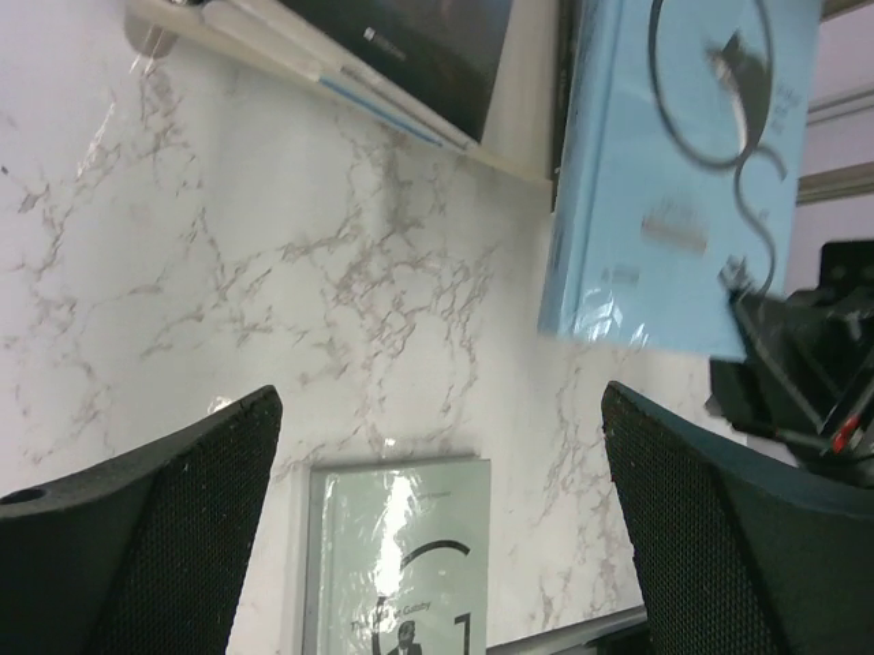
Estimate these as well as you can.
(1) left or right: which way does the pale blue book at (x=680, y=164) go to reach the top book at (x=439, y=48)?
Solution: Left
(2) Relative to where the pale blue book at (x=680, y=164) is, is the grey-green book at (x=399, y=532) closer to the lens or farther from it?
Solution: Farther
(3) As seen in the frame, should the grey-green book at (x=399, y=532) be carried up or down to reach the top book at (x=439, y=48)?
Solution: Up
(4) Quick question: if the gripper goes left, does it move toward the grey-green book at (x=399, y=532)? Write 1 for yes and 0 for no.
Solution: 1
(5) Would the fingertips go beyond being level with the top book at (x=439, y=48) if the gripper moved 90 millimetres the way it points? Write 1 for yes and 0 for no.
Solution: 0
(6) As the frame is displayed, does the grey-green book at (x=399, y=532) sit down or up from the pale blue book at (x=680, y=164)?
Solution: Down
